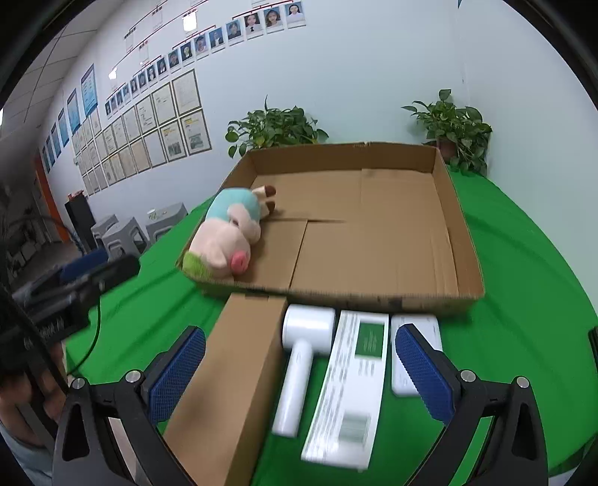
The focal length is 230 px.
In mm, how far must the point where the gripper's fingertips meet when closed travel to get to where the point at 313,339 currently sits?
125

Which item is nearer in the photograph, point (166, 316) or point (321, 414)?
point (321, 414)

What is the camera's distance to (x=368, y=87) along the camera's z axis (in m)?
0.96

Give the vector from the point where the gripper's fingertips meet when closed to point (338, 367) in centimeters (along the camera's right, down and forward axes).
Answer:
(3.6, 7.9, 8.6)

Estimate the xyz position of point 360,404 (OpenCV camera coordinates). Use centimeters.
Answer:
(5.5, 14.0, 17.9)

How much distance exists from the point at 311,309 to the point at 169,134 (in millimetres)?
1838

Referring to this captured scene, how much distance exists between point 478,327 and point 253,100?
4.883 feet

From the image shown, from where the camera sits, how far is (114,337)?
344 millimetres

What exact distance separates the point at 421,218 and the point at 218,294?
0.41m

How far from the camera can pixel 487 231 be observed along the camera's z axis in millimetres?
423

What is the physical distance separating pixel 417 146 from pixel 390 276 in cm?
32.7

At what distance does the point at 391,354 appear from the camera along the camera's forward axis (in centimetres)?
24.3

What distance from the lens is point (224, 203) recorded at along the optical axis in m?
0.42

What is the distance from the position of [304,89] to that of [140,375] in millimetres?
1395

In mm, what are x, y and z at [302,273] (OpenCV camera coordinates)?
(1, 30, 383)

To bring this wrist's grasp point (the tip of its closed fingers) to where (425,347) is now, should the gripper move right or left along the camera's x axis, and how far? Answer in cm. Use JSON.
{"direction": "right", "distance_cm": 5.5}

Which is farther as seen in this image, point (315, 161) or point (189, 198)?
point (189, 198)

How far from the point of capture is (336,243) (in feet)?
1.37

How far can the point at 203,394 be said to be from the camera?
0.18 metres

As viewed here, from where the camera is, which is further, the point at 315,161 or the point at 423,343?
the point at 315,161

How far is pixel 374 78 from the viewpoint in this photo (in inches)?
35.99

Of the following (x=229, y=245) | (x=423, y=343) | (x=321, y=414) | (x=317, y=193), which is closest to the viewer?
(x=423, y=343)

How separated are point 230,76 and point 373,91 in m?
0.87

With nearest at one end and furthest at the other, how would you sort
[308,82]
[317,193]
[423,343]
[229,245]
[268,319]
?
[423,343]
[268,319]
[229,245]
[317,193]
[308,82]

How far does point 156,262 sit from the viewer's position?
1.758ft

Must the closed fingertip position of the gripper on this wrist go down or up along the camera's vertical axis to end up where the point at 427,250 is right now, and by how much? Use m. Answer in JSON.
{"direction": "up", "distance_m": 0.044}

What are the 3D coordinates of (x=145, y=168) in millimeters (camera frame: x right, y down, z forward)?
(-1441, -795, 1659)
